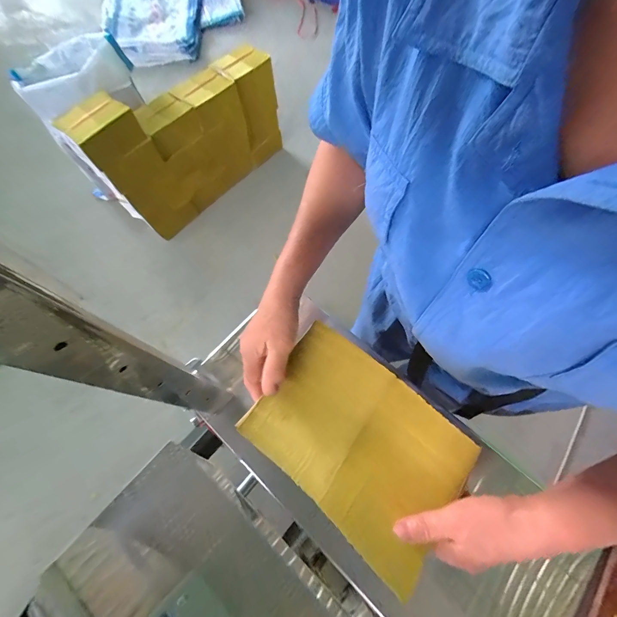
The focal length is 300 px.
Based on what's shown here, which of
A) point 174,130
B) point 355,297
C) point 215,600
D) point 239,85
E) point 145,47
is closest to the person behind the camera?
point 215,600

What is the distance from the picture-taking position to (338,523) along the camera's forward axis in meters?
0.30

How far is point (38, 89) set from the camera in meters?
1.06

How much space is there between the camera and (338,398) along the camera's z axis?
0.35m

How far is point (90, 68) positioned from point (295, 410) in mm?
1561

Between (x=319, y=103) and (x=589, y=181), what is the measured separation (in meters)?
0.29

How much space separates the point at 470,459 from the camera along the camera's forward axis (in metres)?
0.31

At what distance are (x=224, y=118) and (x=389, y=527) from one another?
1549 millimetres

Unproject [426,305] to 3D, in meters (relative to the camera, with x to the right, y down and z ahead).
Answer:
(0.093, -0.002, 0.240)

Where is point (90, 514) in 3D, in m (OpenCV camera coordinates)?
(-0.849, 0.799, 1.176)

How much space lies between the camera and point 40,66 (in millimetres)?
1096

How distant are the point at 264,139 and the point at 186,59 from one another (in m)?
1.08

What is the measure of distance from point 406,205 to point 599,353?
0.477ft

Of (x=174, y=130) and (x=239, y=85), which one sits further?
(x=239, y=85)

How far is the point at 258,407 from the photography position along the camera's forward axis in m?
0.35

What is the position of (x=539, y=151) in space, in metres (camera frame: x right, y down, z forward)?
(0.113, -0.076, 0.148)

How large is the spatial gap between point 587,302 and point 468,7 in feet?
0.54

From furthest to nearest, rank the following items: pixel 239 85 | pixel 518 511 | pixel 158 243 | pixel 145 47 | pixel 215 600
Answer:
pixel 145 47
pixel 158 243
pixel 239 85
pixel 215 600
pixel 518 511

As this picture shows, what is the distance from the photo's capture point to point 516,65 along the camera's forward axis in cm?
13.5

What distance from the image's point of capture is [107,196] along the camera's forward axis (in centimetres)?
155.7

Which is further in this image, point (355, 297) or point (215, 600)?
point (355, 297)

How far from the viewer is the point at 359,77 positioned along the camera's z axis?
0.26 metres

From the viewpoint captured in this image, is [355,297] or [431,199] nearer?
[431,199]
